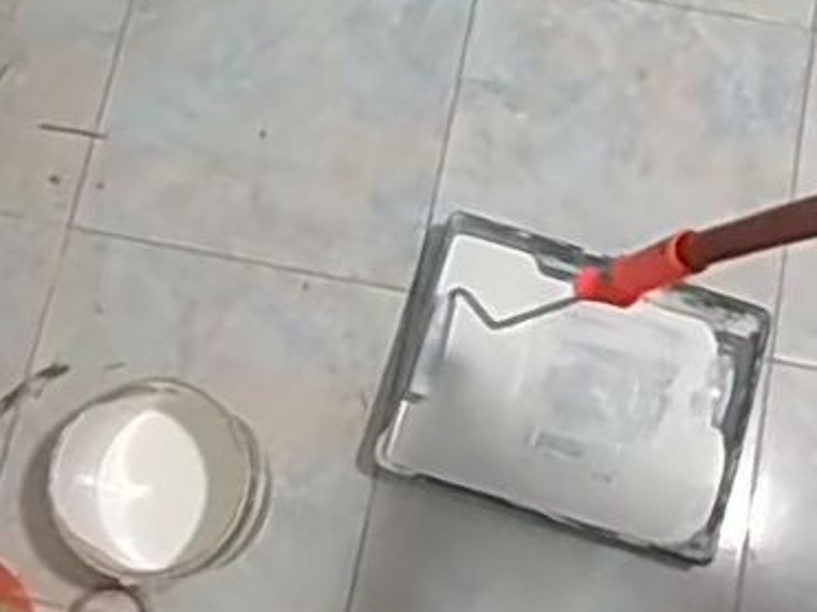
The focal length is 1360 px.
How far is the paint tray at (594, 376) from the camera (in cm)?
142.3
